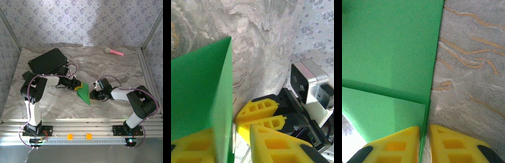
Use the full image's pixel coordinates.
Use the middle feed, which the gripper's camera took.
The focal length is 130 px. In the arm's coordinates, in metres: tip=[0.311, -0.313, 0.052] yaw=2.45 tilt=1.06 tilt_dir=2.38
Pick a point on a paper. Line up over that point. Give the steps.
Paper: at (182, 102)
Going straight down, the gripper lands at: (196, 112)
Offset right in the image ≈ -0.022 m
Offset up in the image ≈ 0.033 m
Image right, in the arm's axes = (cos(yaw), sin(yaw)) = (cos(2.45), sin(2.45)) = (-0.770, 0.638)
Image up, in the arm's axes = (-sin(yaw), cos(yaw)) = (-0.638, -0.770)
Move = offset right × image right + offset up × image up = -0.022 × (-0.770, 0.638) + 0.033 × (-0.638, -0.770) = (-0.004, -0.039) m
Goal = tip + move = (0.311, -0.313) + (-0.004, -0.039) = (0.307, -0.352) m
Length of the move = √((-0.004)² + (-0.039)²) = 0.039 m
Already lined up (within 0.02 m)? 0.039 ≥ 0.02, so no
